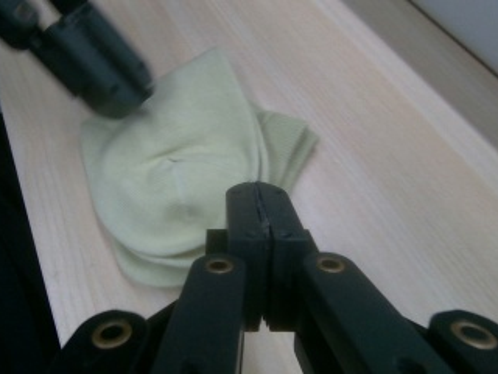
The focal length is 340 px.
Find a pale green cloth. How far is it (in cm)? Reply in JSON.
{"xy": [201, 144], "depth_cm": 15.7}
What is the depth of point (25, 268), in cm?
24.4
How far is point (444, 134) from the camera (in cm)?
16.1
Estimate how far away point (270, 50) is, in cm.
19.1
